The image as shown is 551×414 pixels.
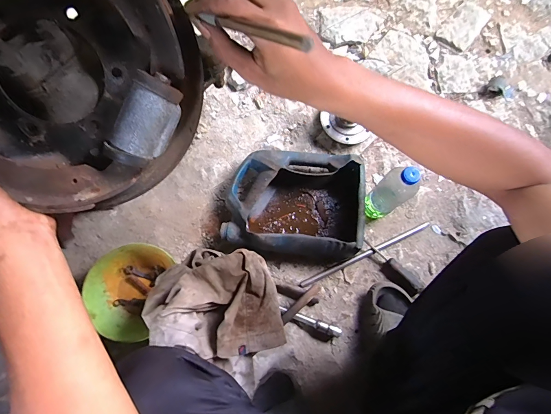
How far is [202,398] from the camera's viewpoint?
0.31 meters

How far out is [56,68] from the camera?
0.997 feet

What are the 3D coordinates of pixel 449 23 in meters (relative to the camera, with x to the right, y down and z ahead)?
(0.502, -0.526, 0.897)

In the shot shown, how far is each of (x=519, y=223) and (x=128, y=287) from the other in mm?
710

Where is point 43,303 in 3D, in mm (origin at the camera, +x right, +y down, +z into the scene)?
(-193, 80, 259)

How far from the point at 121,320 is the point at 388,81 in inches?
26.50

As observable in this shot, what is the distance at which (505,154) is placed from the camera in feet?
1.01

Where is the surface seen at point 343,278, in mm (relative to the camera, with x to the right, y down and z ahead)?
(154, 163, 710)

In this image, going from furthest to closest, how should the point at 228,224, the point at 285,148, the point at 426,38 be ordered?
the point at 426,38, the point at 285,148, the point at 228,224

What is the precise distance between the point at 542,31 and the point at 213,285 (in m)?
1.12

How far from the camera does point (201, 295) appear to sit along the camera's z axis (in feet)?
1.60

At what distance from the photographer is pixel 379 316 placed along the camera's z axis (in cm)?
62.2

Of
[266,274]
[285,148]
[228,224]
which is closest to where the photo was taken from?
[266,274]

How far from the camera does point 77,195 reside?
1.029 ft

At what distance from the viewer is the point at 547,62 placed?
84.7 cm

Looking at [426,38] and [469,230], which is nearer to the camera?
[469,230]

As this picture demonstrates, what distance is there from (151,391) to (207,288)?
0.23 meters

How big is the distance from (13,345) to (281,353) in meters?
0.52

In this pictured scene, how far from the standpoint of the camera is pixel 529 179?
303mm

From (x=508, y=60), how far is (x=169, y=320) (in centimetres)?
106.8

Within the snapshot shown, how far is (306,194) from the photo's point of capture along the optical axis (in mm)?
773

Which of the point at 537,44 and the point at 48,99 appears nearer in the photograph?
the point at 48,99
